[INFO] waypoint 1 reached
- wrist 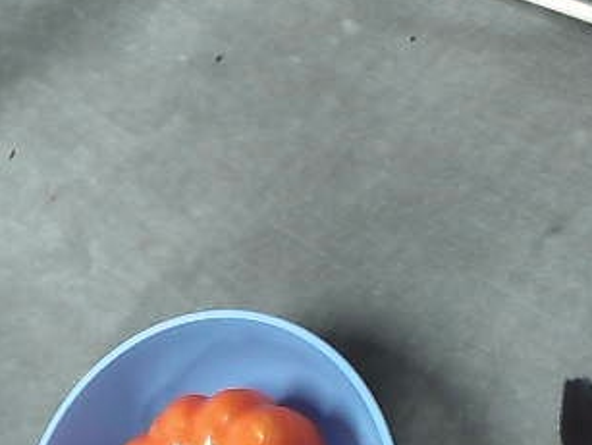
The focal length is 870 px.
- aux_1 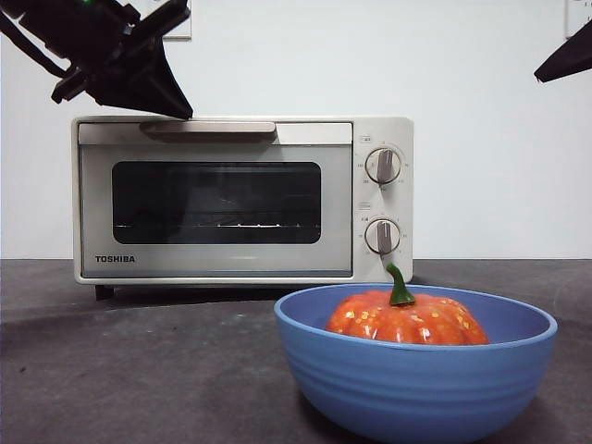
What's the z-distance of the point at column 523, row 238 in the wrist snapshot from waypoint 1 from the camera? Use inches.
About 13.5 in.
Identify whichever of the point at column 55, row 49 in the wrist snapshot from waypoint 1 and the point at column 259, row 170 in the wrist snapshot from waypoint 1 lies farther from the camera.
The point at column 55, row 49 in the wrist snapshot from waypoint 1.
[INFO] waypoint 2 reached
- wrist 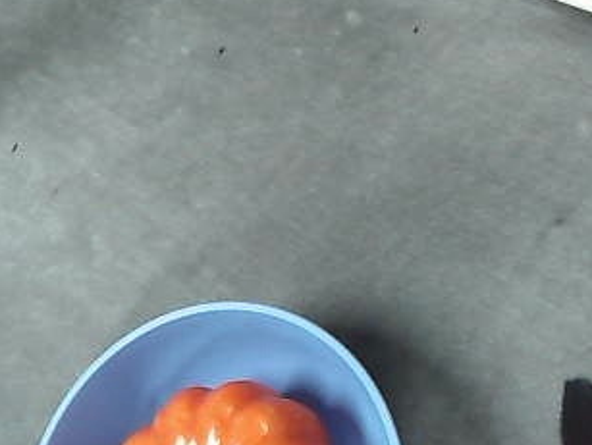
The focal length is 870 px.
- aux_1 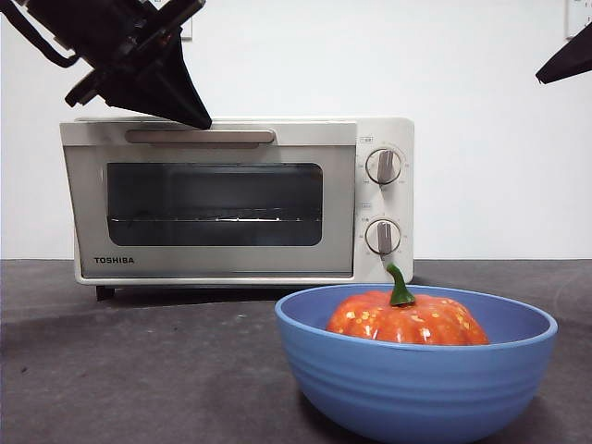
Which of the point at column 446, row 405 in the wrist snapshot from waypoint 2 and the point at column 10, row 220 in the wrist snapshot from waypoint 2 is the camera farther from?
The point at column 10, row 220 in the wrist snapshot from waypoint 2.
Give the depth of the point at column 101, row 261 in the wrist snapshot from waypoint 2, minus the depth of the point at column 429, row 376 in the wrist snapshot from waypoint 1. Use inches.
2.9 in.
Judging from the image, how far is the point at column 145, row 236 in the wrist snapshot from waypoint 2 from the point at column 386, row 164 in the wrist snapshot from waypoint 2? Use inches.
About 4.6 in.
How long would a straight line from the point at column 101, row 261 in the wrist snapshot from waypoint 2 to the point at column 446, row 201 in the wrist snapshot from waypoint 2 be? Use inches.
About 6.4 in.
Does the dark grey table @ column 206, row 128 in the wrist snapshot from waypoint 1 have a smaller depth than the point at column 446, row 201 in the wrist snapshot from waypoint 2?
No.
